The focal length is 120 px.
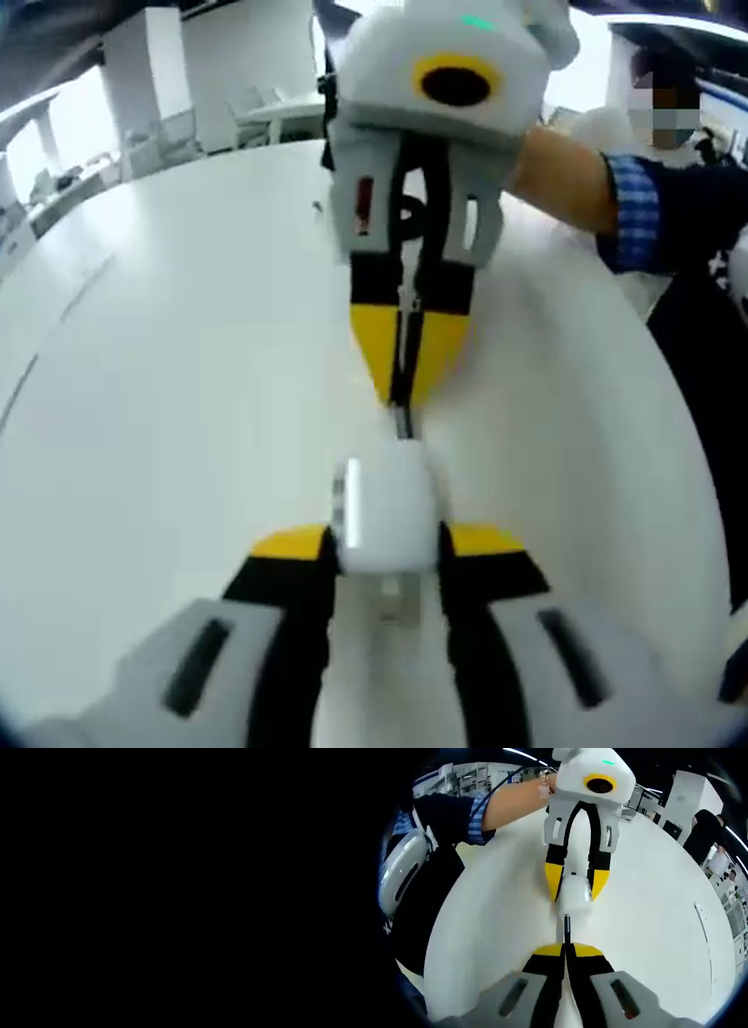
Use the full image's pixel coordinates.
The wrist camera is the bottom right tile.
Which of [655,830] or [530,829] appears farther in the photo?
[655,830]

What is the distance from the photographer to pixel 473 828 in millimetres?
181

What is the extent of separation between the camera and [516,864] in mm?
208

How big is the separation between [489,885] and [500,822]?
5.60 inches

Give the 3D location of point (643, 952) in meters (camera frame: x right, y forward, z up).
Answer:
(0.106, 0.129, -0.086)

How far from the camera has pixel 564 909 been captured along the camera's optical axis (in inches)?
5.29

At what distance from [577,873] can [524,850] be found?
123mm

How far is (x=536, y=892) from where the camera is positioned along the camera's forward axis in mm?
173

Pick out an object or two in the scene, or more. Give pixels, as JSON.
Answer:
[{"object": "dark Type-C cable", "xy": [565, 926]}]

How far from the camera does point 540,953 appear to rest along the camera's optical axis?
0.084 meters

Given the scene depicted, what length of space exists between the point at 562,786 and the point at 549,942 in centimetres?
16.4

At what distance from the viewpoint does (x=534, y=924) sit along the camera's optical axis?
0.142 metres

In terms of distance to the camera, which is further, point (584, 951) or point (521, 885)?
point (521, 885)

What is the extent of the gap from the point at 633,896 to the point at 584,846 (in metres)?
0.160

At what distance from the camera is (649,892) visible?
20.9 cm

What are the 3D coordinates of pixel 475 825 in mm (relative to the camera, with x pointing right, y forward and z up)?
(-190, 178, 133)

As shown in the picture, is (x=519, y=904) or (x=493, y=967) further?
(x=519, y=904)

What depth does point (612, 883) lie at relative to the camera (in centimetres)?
20.8
